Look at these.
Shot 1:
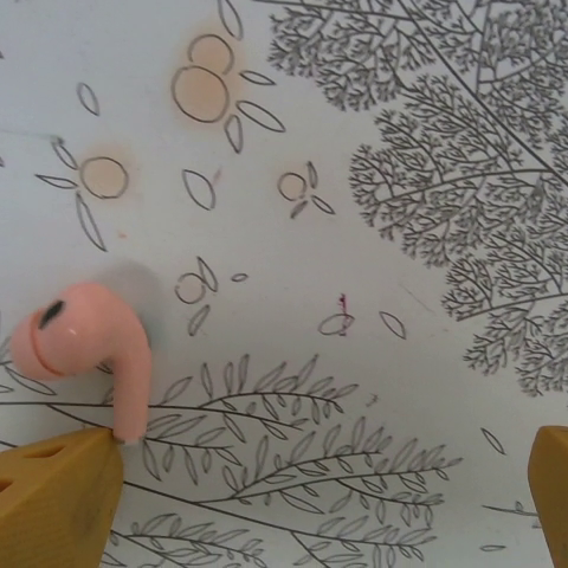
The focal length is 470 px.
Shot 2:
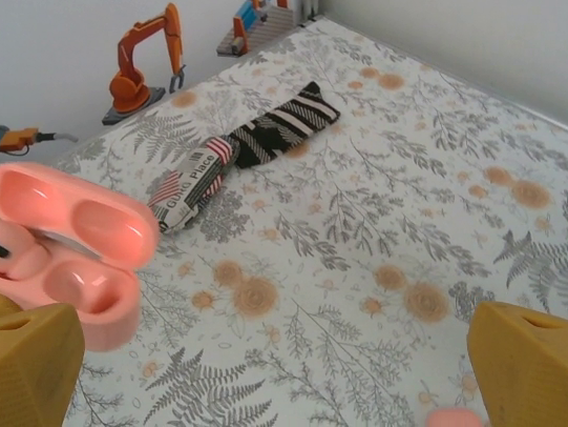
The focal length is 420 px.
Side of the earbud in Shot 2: left.
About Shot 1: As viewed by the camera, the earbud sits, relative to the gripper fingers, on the left.
